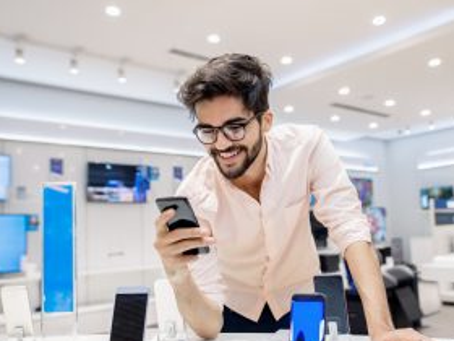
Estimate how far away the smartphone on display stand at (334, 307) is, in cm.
123.9
